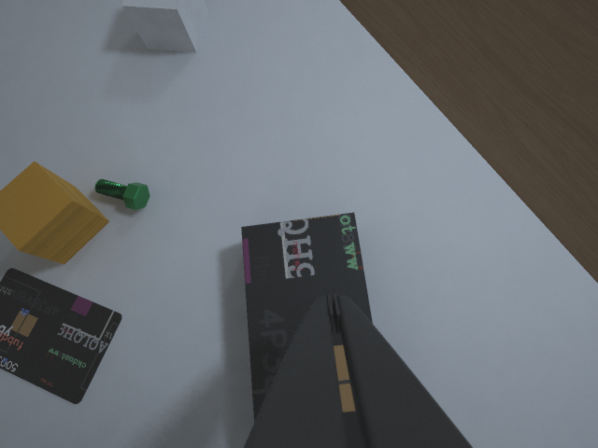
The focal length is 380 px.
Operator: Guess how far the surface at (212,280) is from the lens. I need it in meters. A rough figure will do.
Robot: I'd estimate 0.23 m.
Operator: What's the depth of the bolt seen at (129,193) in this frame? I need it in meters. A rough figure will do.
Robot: It's 0.24 m away.
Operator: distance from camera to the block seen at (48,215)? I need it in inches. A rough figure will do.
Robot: About 8 in.
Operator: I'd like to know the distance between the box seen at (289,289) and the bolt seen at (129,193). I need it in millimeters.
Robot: They're about 120 mm apart.
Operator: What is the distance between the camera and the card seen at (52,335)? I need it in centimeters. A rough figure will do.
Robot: The camera is 23 cm from the card seen at (52,335).
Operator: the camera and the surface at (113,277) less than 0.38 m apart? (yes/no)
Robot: Yes.
